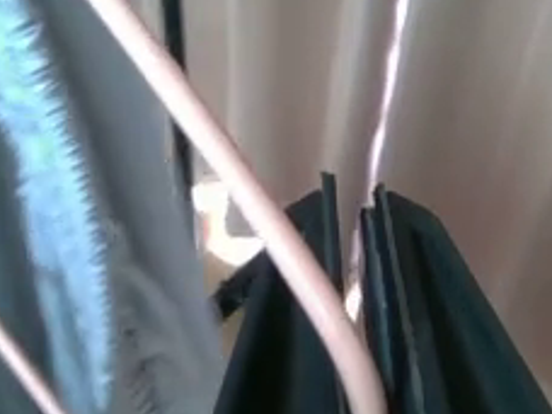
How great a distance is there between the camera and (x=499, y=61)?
2.473 feet

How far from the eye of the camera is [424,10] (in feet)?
2.51

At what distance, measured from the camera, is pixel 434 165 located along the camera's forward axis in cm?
91.4

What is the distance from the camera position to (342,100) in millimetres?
932

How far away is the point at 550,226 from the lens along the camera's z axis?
87.4 cm

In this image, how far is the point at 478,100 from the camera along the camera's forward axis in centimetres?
80.6

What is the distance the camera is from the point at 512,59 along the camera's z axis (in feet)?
2.44

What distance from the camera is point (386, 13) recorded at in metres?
0.80

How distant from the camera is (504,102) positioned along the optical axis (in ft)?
2.59

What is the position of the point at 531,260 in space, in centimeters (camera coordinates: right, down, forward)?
(30.5, 6.4, 92.7)
